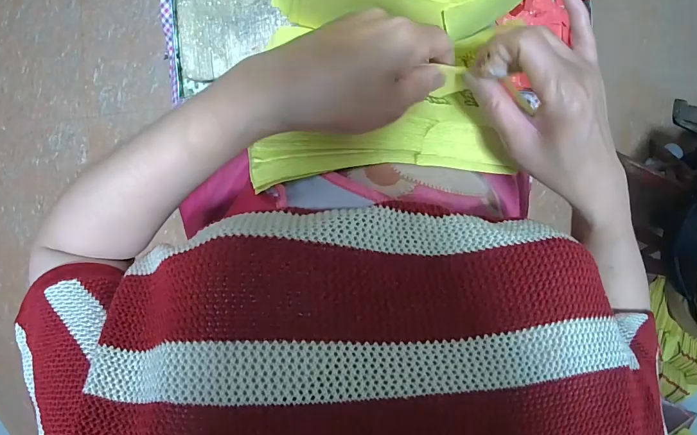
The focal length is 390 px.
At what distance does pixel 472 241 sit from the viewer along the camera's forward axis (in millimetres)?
217

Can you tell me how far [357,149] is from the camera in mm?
256

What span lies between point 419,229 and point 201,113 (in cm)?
13.5

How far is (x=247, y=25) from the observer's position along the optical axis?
314mm

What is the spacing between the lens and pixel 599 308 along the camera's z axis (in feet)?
0.628

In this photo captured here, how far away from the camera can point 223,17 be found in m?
0.308

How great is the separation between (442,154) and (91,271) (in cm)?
25.3

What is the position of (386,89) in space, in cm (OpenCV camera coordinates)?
(2.2, -6.8, 20.2)

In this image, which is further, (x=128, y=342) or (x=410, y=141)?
(x=410, y=141)

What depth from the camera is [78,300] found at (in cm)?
19.9

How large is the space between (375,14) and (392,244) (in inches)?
5.08

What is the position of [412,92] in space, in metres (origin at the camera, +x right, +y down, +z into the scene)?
(0.039, -0.072, 0.220)

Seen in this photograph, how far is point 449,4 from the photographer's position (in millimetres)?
219

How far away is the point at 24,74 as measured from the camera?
66.2 centimetres

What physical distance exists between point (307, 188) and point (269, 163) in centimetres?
3.2

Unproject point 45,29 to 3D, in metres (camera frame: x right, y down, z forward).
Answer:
(-0.702, -0.450, 0.641)

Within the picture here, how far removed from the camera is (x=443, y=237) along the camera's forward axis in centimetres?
22.0

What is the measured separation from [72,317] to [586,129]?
1.057 feet

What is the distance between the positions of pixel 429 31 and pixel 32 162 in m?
1.006
